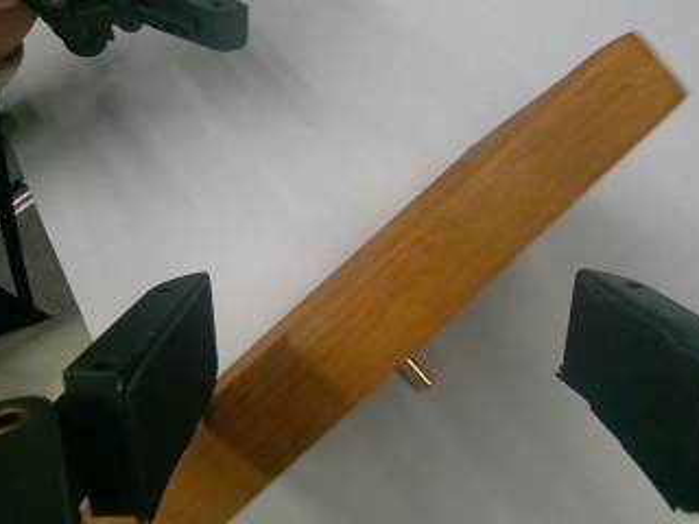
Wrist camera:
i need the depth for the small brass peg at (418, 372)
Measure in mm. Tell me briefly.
About 201 mm from the camera.

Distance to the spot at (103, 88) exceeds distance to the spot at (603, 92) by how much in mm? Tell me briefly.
The spot at (103, 88) sits 201 mm further back.

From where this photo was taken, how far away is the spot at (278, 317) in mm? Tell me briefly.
Looks like 228 mm.

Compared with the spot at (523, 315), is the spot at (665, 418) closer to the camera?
Yes.

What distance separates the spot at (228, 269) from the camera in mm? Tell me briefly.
I'd say 242 mm.

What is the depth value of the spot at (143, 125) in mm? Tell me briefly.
Roughly 285 mm from the viewpoint.

